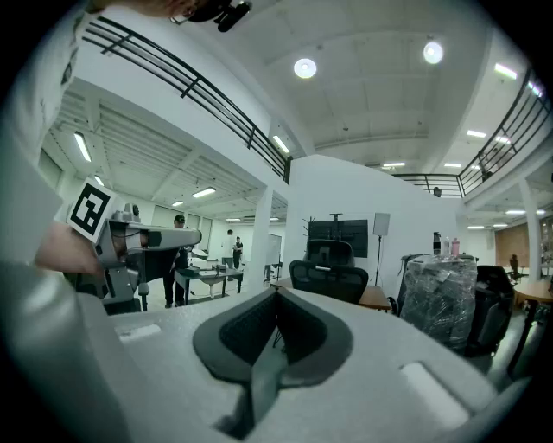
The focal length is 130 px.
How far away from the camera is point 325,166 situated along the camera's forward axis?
3065 millimetres

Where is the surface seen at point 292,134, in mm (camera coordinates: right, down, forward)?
(508, -3054, 4113)

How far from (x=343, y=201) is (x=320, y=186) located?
26.81 inches

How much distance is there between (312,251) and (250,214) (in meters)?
4.87

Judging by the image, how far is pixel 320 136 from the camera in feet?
17.62

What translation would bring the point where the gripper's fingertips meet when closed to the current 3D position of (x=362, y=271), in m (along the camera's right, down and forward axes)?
(0.487, 0.234, 0.535)

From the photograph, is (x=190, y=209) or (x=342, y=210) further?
(x=190, y=209)

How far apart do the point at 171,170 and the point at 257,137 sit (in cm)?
215.4

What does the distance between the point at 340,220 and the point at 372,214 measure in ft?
2.23

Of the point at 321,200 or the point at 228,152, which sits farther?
the point at 321,200

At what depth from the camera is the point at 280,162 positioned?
3558 millimetres

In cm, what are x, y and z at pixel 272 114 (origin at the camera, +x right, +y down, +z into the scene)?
(-16.8, -324.7, 334.3)

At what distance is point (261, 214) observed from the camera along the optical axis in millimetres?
2628

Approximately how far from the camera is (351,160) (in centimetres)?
630.1

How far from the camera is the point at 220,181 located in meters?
3.11

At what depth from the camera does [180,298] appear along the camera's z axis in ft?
4.93

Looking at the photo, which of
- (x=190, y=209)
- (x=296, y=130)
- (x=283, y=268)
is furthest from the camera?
(x=190, y=209)

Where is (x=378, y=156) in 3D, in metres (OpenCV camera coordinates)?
(5.226, -3.387, 5.432)

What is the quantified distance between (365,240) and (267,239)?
186.5 centimetres

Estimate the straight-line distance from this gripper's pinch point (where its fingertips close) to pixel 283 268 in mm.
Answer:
3236

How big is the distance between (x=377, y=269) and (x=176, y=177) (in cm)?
485.4

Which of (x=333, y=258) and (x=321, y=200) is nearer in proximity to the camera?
(x=333, y=258)

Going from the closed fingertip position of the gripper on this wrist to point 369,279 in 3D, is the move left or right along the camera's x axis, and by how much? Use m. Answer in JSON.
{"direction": "right", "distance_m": 1.616}

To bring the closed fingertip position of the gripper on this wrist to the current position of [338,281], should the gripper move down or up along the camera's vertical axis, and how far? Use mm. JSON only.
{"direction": "down", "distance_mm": 315}

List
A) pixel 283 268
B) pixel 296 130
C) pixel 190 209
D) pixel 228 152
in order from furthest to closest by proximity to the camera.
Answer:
pixel 190 209 → pixel 296 130 → pixel 283 268 → pixel 228 152

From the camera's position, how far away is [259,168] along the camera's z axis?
8.143 feet

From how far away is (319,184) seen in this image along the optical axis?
3.05 m
